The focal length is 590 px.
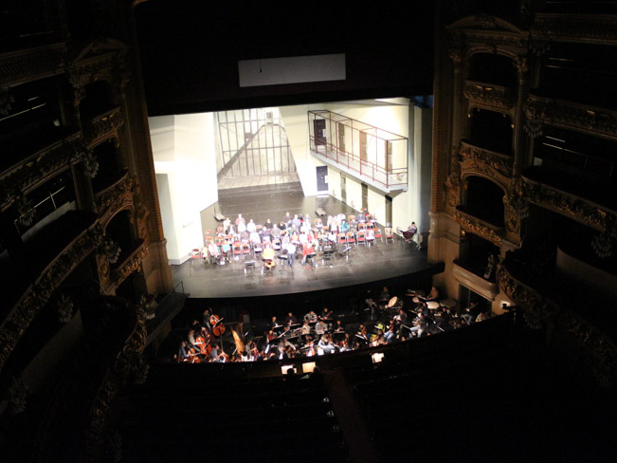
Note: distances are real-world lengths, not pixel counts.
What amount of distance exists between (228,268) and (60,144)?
9365 mm

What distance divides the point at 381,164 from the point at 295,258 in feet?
16.9

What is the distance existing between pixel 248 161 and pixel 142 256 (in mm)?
15813

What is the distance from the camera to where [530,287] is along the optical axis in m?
13.6

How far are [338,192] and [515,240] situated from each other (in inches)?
467

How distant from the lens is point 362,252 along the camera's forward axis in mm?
22158

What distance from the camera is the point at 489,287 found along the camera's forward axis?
61.3 feet

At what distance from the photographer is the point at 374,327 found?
19707mm

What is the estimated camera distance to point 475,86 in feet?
59.4

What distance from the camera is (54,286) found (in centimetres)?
1150

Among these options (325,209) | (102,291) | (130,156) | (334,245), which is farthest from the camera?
(325,209)

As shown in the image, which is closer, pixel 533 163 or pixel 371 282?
pixel 533 163

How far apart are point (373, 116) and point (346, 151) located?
2291mm

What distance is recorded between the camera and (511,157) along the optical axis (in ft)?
56.2

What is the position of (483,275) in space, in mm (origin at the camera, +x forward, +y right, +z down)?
(18912, 5590, 1405)

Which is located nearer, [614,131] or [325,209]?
[614,131]

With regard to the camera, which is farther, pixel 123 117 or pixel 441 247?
pixel 441 247

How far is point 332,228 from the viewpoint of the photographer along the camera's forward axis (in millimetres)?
22672

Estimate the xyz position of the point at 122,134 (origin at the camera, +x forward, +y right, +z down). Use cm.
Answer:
(1809, -567, -296)

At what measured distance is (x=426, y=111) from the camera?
21.0 meters

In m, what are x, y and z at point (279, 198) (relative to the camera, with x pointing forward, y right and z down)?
(28.67, -1.42, -1.58)

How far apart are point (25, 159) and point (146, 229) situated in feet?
26.1

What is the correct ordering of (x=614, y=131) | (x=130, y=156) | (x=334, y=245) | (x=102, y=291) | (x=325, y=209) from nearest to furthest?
(x=614, y=131) → (x=102, y=291) → (x=130, y=156) → (x=334, y=245) → (x=325, y=209)
